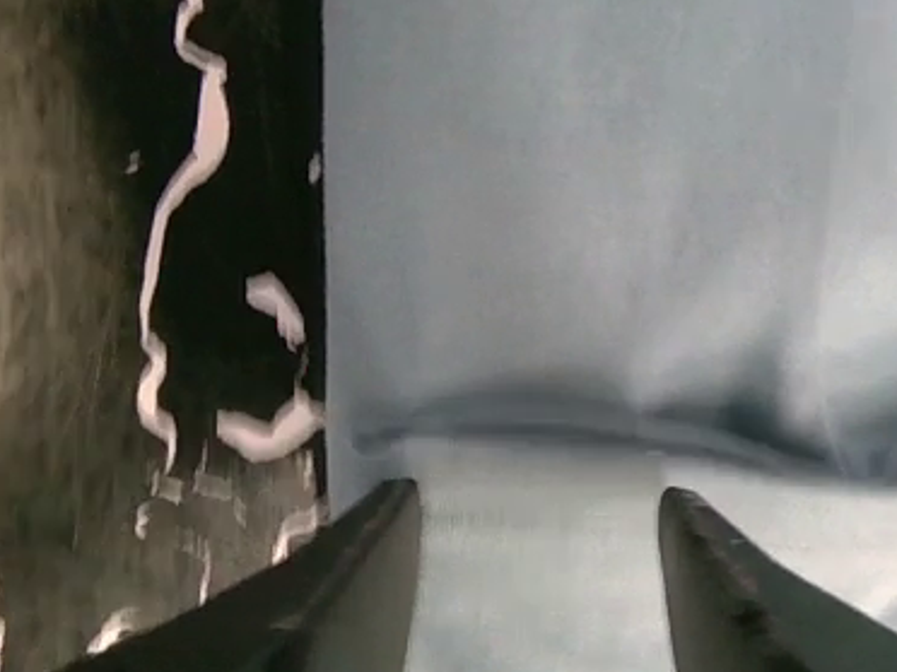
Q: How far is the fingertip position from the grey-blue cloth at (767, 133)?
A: 7.0 centimetres
